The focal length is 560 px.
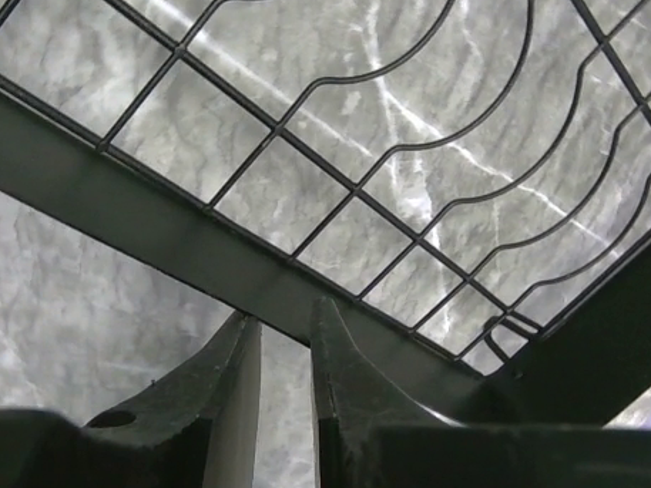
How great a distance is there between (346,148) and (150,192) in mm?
72

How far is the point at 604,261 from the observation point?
29.5cm

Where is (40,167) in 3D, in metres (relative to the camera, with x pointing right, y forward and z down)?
(-0.076, 0.145, -0.020)

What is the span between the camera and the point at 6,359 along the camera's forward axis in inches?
7.90

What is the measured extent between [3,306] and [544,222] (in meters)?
0.228

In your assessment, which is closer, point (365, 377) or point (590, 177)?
point (365, 377)

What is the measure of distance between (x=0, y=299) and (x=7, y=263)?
15mm

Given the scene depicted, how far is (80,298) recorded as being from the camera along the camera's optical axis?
0.198 metres

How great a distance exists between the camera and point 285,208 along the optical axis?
209 mm

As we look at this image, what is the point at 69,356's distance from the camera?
210 mm

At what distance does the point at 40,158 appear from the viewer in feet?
0.484

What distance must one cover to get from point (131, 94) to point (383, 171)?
96mm

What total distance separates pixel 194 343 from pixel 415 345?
10.4 cm

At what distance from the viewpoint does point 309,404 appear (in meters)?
0.273

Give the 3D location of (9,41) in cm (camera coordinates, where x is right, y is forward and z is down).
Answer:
(-8.7, 14.9, -5.6)

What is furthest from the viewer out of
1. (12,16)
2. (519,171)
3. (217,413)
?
(519,171)

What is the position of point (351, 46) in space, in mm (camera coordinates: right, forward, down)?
(8, 185, -65)

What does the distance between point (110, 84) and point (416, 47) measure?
0.335ft

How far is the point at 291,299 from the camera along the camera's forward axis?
0.676ft

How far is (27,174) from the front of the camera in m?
0.139

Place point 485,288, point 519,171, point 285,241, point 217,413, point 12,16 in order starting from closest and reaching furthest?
point 217,413, point 12,16, point 285,241, point 519,171, point 485,288

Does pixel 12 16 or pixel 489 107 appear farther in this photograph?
pixel 489 107

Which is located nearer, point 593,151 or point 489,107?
point 489,107
